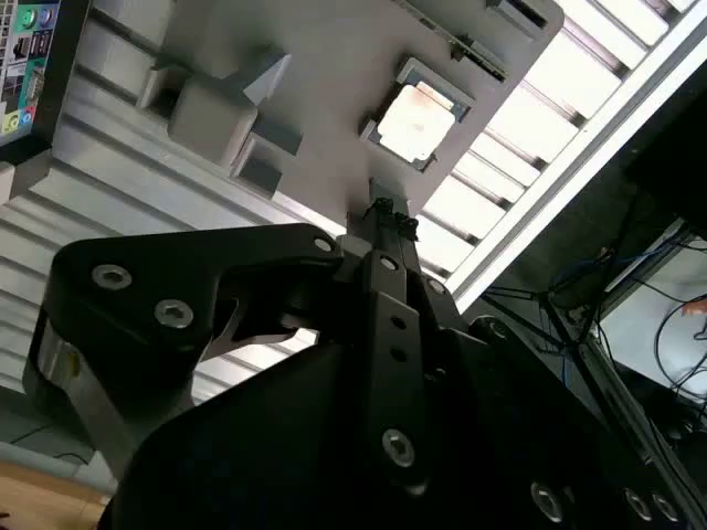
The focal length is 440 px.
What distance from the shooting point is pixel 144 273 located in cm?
7.9

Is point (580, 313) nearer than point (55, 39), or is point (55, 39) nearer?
point (55, 39)

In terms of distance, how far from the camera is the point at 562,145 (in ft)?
1.072

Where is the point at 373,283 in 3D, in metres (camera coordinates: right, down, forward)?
(0.006, 0.005, 0.108)

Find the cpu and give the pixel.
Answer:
(418, 123)

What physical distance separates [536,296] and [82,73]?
50.00 inches

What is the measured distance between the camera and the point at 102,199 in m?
0.358

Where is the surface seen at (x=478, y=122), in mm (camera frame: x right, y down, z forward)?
(91, -101, 312)

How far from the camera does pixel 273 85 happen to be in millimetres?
302

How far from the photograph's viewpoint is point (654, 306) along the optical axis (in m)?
1.280

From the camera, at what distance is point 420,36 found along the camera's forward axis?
0.933ft

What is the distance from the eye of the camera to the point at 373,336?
8.6 cm

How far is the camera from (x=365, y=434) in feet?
0.209

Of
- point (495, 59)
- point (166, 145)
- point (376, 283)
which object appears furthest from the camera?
point (166, 145)

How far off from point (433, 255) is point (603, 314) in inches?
45.51

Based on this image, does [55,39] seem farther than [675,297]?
No

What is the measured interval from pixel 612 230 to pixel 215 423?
1494mm

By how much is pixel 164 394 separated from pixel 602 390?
118.3 cm
